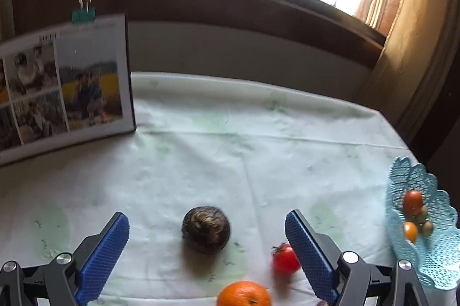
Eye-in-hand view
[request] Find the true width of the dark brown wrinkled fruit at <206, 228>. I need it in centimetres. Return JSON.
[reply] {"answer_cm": 4}
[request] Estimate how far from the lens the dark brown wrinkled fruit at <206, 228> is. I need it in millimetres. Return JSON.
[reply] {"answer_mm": 162}
